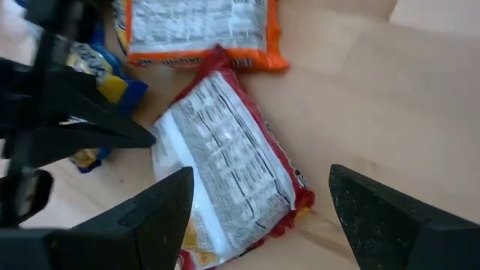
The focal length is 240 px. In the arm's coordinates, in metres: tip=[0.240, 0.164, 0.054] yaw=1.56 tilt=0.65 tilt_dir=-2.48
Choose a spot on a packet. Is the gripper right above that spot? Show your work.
Packet: at (252, 194)
Going straight down, the gripper lands at: (289, 175)
Gap right in the image ≈ -0.024 m
Gap up in the image ≈ -0.012 m
Image right, in the arm's axes = (cos(yaw), sin(yaw)) = (cos(1.56), sin(1.56)) = (0.011, 1.000)
Image up, in the arm's axes = (-sin(yaw), cos(yaw)) = (-1.000, 0.011)
Move = gap right × image right + gap up × image up = -0.024 × (0.011, 1.000) + (-0.012) × (-1.000, 0.011) = (0.012, -0.024) m
New position = tip + move = (0.240, 0.164) + (0.012, -0.024) = (0.252, 0.140) m
Distance to move = √(0.012² + (-0.024)²) = 0.027 m
Lined up (within 0.02 m)? 0.027 ≥ 0.02, so no
